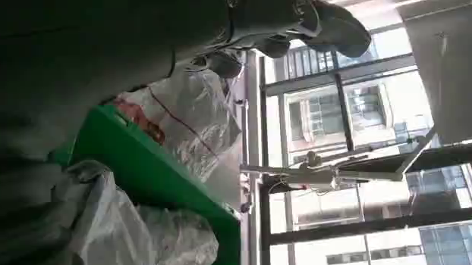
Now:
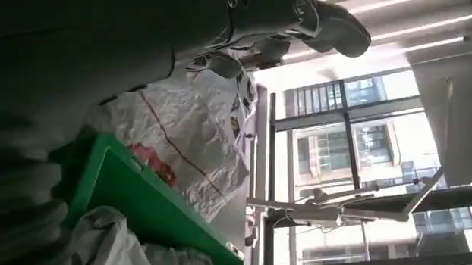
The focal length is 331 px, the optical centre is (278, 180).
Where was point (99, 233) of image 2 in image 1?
[84, 187]
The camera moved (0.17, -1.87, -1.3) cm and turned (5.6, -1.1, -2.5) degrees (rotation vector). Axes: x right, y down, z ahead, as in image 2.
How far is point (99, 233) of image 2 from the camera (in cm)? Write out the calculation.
In image 1: (84, 187)
Lens distortion: small
Corrected for the turn = (84, 187) rotated by (-5.6, 1.1, 2.5) degrees = (91, 211)
Disparity in y = 211 - 233 = -22 px
Pixels from centre = 211 - 180 = 31 px
Depth = (focal length · move down - pixels from centre · move ahead) / disparity = (331 · (-1.87) - 31 · (-1.3)) / (-22) = (-618.97 - (-40.3)) / (-22) = -578.67 / (-22) = 26.3 cm
